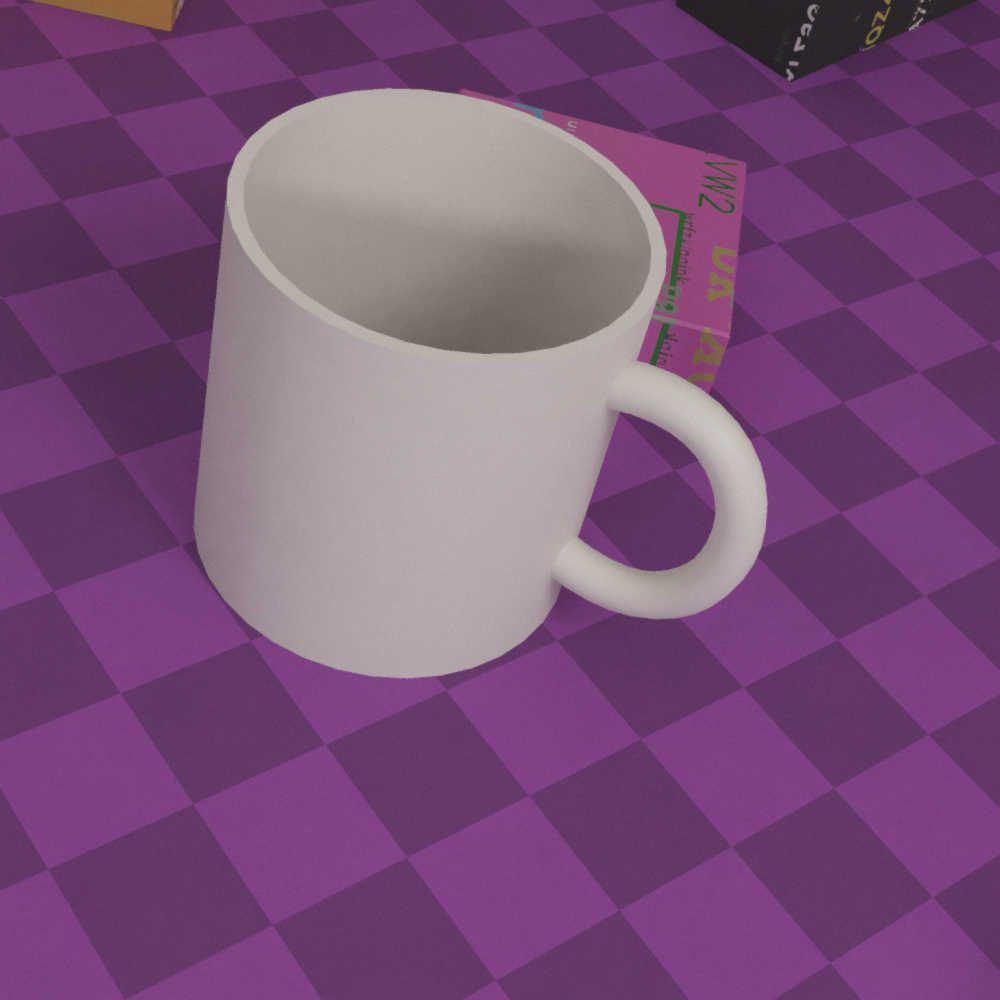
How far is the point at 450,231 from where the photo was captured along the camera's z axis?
37.5cm

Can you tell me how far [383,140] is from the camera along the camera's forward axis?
35.7 centimetres

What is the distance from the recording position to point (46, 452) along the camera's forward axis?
15.07 inches

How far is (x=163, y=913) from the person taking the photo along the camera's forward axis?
0.310 meters

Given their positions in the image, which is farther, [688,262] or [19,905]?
[688,262]

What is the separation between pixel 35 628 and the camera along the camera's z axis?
1.144 feet

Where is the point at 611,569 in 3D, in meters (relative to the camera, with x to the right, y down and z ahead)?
(0.023, 0.014, 0.355)

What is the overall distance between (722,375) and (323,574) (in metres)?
0.151

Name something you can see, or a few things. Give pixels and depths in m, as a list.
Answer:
- mug [424, 450]: 0.311 m

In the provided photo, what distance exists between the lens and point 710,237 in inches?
17.45

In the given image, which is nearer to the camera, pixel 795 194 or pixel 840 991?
pixel 840 991

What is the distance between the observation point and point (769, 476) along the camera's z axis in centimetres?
42.4

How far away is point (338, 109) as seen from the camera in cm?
34.5

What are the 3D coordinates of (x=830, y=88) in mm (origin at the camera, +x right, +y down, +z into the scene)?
(107, -134, 561)

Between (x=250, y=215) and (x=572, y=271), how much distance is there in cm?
7.0

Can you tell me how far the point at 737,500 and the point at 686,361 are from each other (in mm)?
107

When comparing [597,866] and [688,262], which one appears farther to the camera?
[688,262]

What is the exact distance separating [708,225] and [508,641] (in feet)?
0.458
